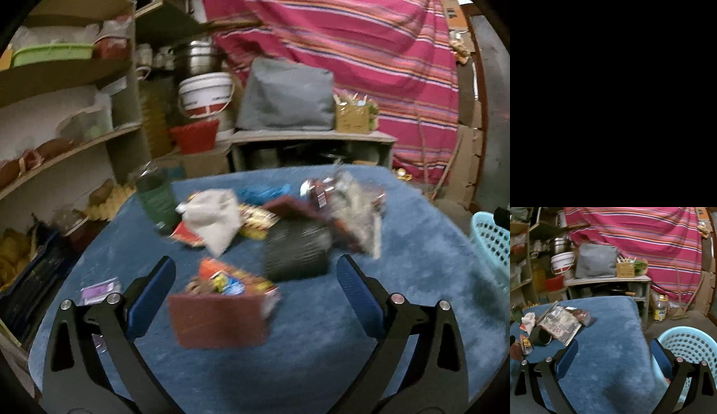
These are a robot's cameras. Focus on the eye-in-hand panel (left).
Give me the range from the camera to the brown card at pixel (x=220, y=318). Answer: Approximately 145 mm.
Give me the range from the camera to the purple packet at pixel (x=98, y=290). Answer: Approximately 190 mm.
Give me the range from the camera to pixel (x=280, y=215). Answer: Approximately 259 mm.
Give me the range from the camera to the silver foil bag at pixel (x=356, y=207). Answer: Approximately 241 mm.
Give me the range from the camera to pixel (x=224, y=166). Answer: Approximately 735 mm.
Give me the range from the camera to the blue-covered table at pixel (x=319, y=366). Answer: Approximately 119 mm.
